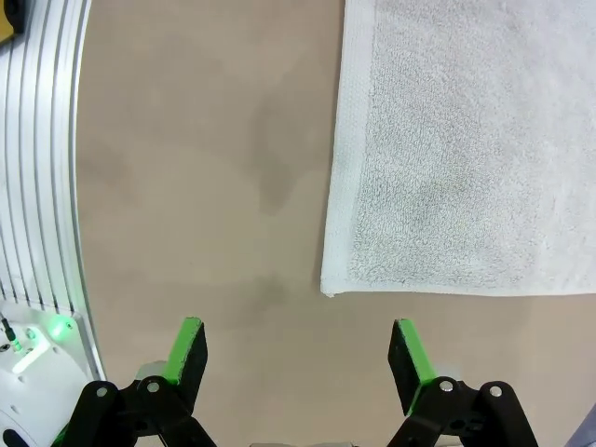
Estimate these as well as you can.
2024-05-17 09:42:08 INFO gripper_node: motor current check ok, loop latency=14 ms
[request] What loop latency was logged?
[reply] The logged loop latency was 14 ms.
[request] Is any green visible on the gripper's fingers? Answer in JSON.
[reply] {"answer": true}
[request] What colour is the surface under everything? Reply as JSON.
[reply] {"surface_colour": "tan"}
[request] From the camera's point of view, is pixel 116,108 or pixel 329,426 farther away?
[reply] pixel 329,426
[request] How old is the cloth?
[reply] The photo can't show how old the cloth is.
